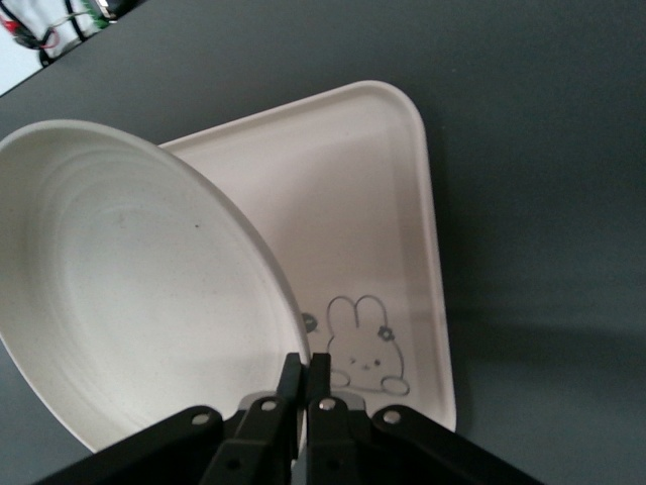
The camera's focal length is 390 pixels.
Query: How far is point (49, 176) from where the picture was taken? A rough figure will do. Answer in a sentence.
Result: The estimated depth of point (49, 176) from the camera is 0.16 m.
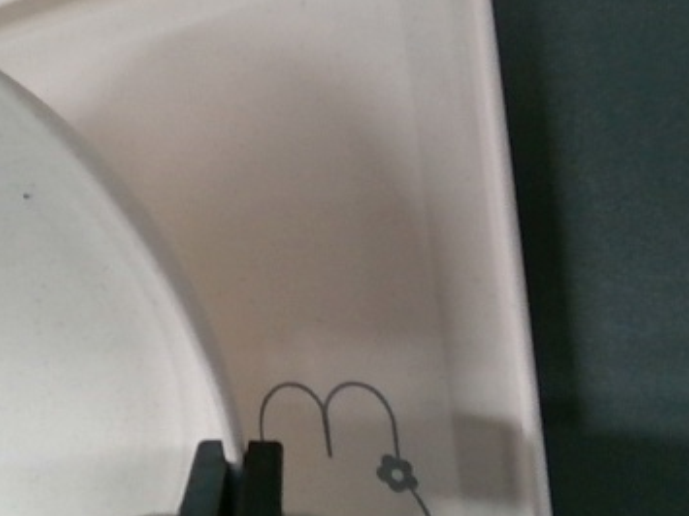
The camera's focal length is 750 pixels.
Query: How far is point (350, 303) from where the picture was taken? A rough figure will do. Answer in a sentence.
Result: The estimated depth of point (350, 303) from the camera is 0.20 m.
